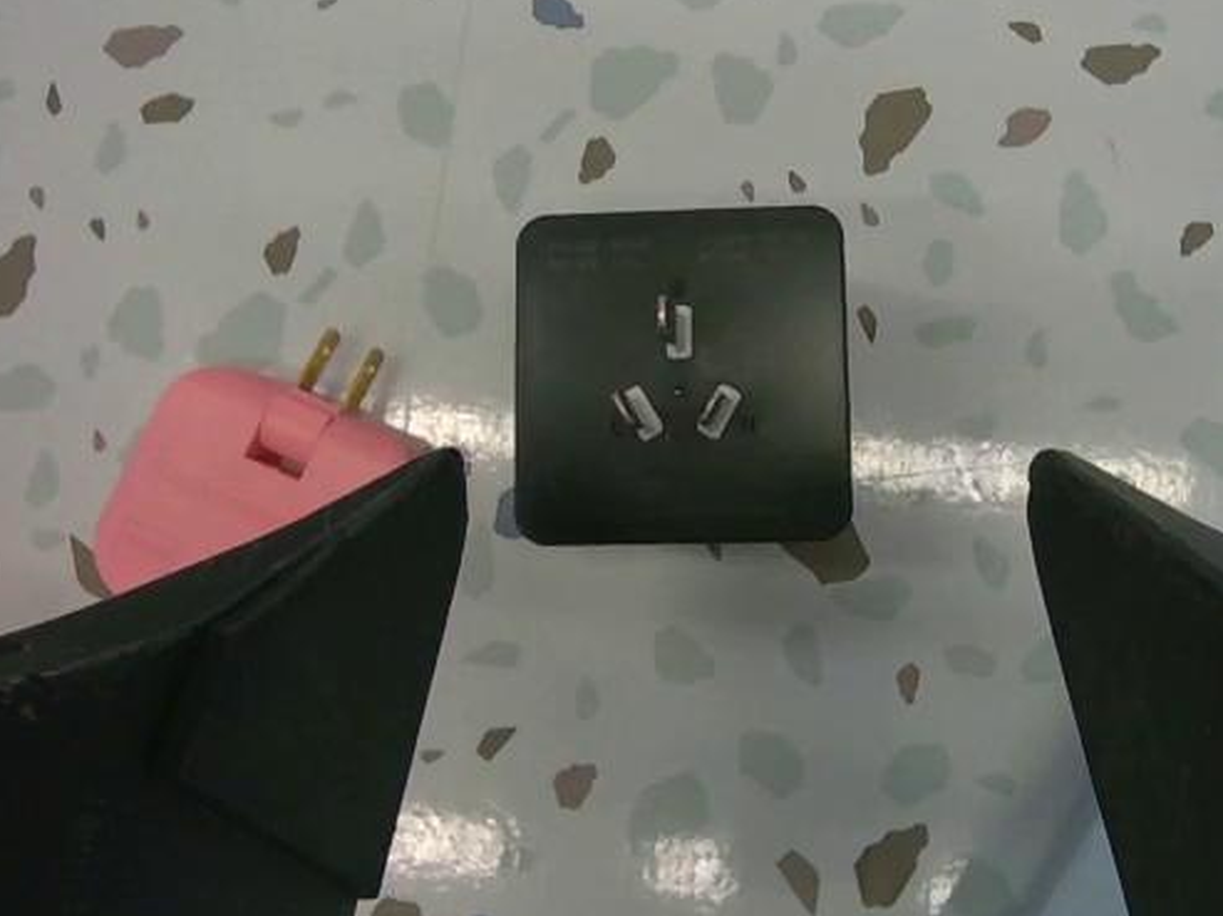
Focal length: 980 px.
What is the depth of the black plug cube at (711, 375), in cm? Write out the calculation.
True size: about 5.8 cm
Edge pixels: (518, 381), (848, 372)
Size in the image = sqrt((848 - 518)^2 + (381 - 372)^2) = 330 px
Distance = focal length * true size / size in the image = 980 * 5.8 / 330 = 17.2 cm
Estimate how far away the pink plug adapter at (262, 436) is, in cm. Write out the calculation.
True size: about 6.3 cm
Edge pixels: (104, 510), (368, 388)
Size in the image = sqrt((368 - 104)^2 + (510 - 388)^2) = 291 px
Distance = focal length * true size / size in the image = 980 * 6.3 / 291 = 21.2 cm
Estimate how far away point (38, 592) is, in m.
0.23
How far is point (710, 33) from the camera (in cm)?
24.8
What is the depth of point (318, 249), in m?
0.24
